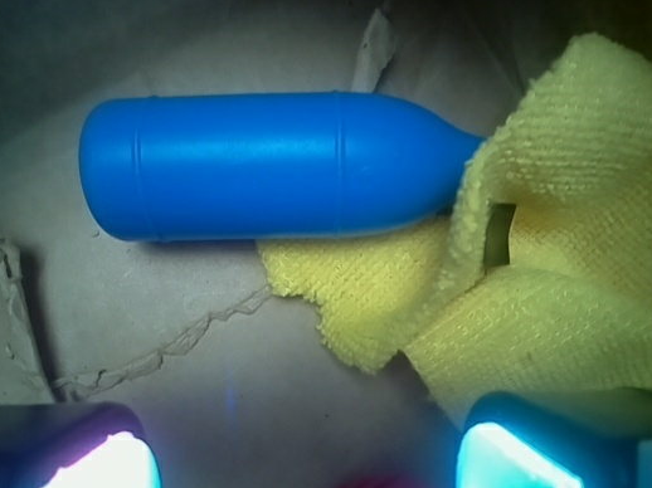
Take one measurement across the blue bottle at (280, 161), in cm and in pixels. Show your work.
Real size ≈ 3.1 cm
Edges: (279, 94), (282, 236)
Size in the image = sqrt((282 - 279)^2 + (236 - 94)^2) = 142 px
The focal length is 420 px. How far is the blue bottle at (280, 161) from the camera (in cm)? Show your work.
Depth = focal length * real size / size in the image = 420 * 3.1 / 142 = 9.2 cm
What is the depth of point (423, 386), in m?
0.118
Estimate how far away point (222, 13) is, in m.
0.118
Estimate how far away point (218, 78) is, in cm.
12.0
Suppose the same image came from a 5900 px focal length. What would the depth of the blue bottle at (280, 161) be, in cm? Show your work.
Depth = focal length * real size / size in the image = 5900 * 3.1 / 142 = 128.8 cm
